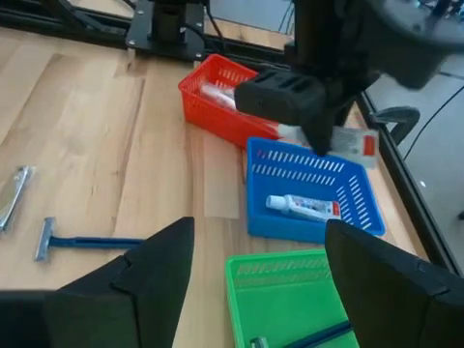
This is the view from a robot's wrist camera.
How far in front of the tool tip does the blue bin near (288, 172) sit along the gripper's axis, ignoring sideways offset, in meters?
About 0.290 m along the axis.
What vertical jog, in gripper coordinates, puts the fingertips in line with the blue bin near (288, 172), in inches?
Go 3.3 in down.
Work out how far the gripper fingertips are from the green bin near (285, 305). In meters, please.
I estimate 0.234 m.
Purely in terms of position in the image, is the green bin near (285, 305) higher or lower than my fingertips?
The green bin near (285, 305) is lower in the image.
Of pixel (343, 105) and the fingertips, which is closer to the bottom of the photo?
The fingertips are nearer the bottom of the photo than pixel (343, 105).
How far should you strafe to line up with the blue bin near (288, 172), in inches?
About 2.2 in right.
